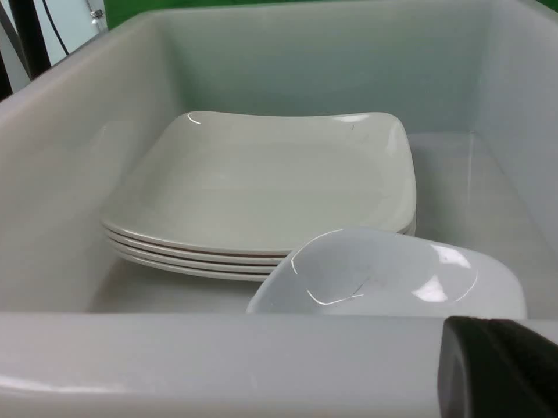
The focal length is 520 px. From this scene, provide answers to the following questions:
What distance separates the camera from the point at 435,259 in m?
0.28

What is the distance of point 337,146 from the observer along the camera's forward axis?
497 millimetres

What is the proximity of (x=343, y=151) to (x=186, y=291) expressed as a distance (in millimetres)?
202

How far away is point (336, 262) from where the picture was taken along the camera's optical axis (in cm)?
28.6

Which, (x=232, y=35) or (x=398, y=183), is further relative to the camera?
(x=232, y=35)

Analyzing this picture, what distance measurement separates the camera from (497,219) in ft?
1.42

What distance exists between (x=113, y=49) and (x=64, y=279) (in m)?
0.21

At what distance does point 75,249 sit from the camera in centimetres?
36.2

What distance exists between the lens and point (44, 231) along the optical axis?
33.2 centimetres

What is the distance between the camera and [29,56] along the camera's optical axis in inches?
38.20

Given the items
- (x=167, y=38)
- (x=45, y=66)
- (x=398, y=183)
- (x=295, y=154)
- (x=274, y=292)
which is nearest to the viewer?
(x=274, y=292)

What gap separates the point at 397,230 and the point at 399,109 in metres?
0.28

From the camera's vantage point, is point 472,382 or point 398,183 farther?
point 398,183

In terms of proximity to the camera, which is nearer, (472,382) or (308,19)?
(472,382)

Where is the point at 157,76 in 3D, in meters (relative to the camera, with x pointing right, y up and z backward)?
(-0.120, 0.132, -0.526)

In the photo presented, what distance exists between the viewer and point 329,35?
550 mm

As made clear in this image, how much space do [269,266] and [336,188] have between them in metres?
0.12

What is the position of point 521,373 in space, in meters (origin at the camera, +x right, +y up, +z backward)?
(0.044, -0.030, -0.094)

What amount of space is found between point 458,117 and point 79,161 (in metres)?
0.40

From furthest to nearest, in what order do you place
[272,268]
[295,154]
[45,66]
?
[45,66]
[295,154]
[272,268]

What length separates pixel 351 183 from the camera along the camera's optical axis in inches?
17.28

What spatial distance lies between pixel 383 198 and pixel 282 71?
0.757 feet

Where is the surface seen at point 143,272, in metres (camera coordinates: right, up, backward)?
(-0.102, -0.048, -0.396)
